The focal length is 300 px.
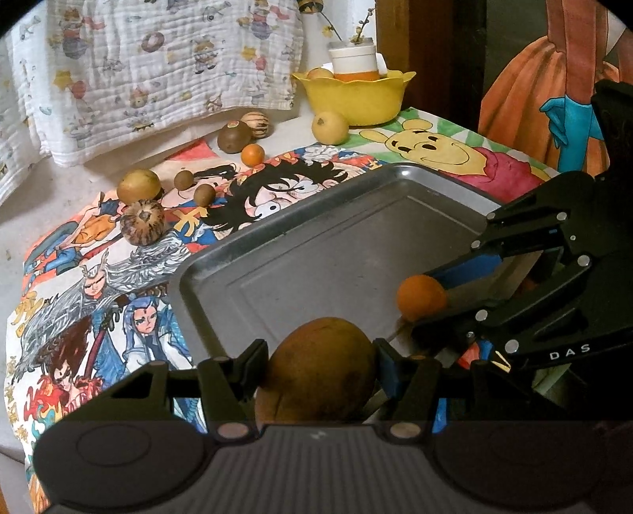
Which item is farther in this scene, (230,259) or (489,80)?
(489,80)

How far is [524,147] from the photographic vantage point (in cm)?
55.3

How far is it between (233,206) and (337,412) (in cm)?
26.6

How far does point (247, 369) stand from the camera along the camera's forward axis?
0.112 meters

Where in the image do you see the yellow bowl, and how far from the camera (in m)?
(354,97), 0.407 m

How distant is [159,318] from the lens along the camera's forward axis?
209 millimetres

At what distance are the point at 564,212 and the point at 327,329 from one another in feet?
0.510

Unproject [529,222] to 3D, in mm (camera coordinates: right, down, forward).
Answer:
(128, -32, 144)

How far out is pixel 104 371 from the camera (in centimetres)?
17.2

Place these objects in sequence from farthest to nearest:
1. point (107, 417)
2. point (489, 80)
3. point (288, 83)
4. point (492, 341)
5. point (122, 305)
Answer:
point (489, 80) > point (288, 83) > point (122, 305) > point (492, 341) > point (107, 417)

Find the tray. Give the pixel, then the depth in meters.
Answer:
(277, 253), 0.255 meters

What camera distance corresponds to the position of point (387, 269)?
0.762 ft

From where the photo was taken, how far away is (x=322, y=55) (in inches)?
19.27

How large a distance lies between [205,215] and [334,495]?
0.323 meters

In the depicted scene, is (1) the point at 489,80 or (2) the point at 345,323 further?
(1) the point at 489,80

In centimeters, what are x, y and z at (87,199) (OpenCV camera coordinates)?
(-37.2, -11.8, 34.8)

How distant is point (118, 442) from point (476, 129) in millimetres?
868

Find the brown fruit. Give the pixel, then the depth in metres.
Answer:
[323, 366], 0.122 metres

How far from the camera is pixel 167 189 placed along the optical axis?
14.68 inches

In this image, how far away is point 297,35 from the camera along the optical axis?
1.323 feet
